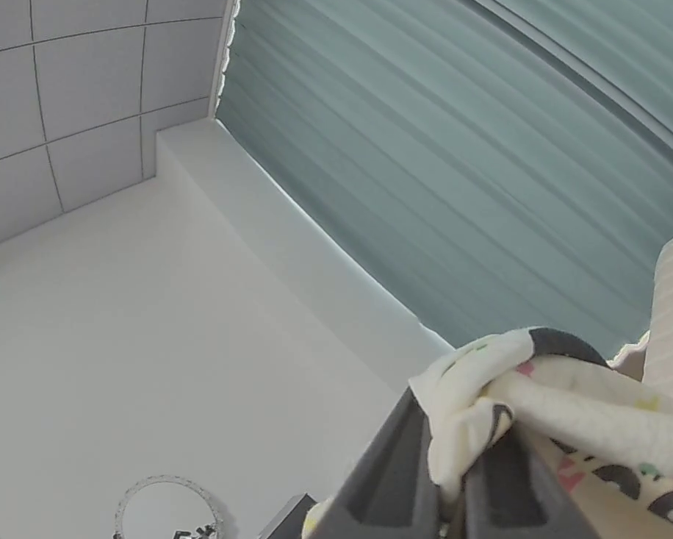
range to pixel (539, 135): 1.24 metres
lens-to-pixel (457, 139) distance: 1.49 metres
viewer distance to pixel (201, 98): 2.53 metres
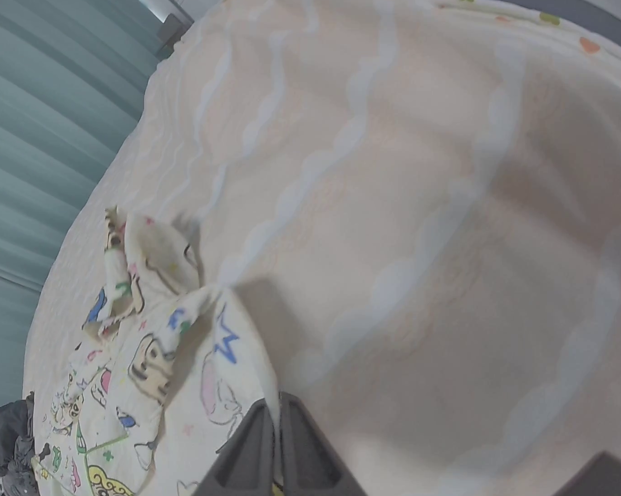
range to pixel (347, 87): 0.13 metres
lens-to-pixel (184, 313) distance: 0.09 metres
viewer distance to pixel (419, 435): 0.06 metres
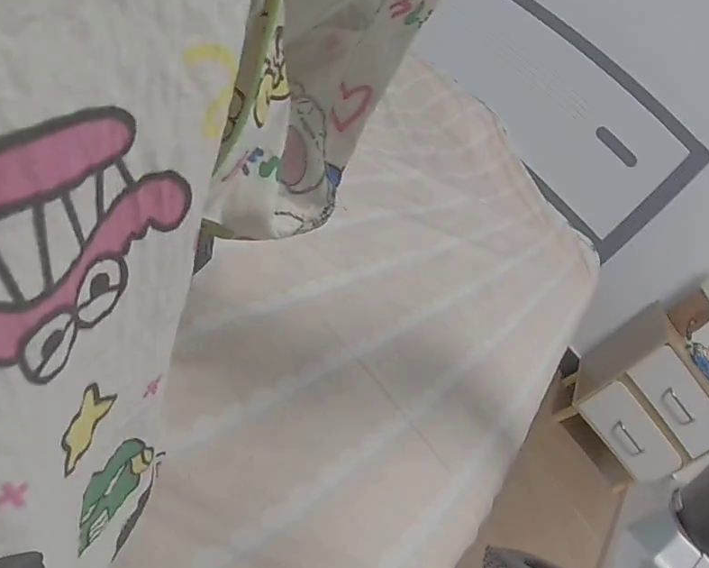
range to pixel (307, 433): 0.34 metres
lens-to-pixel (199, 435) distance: 0.28 metres
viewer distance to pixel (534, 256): 0.96 metres
